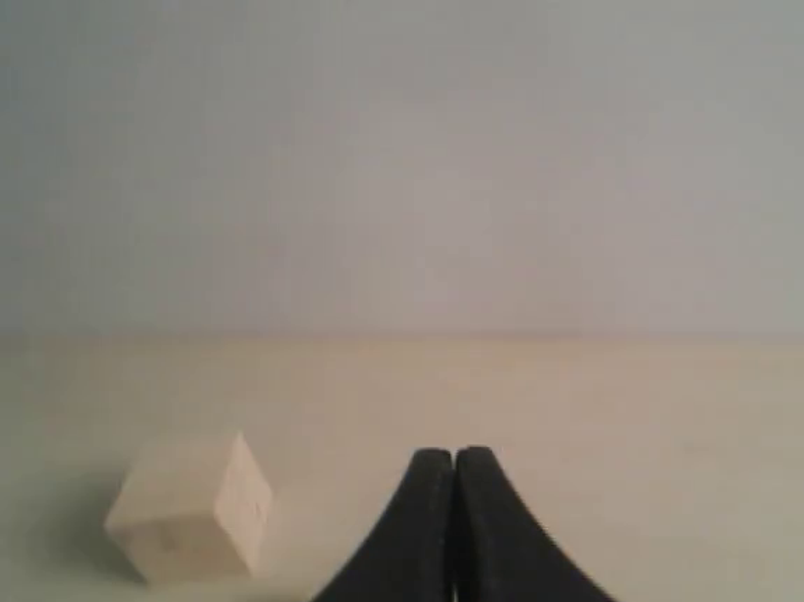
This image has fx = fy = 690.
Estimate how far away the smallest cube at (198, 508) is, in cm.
50.2
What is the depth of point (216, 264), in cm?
72.8
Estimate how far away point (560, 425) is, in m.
0.575
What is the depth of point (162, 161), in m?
0.664
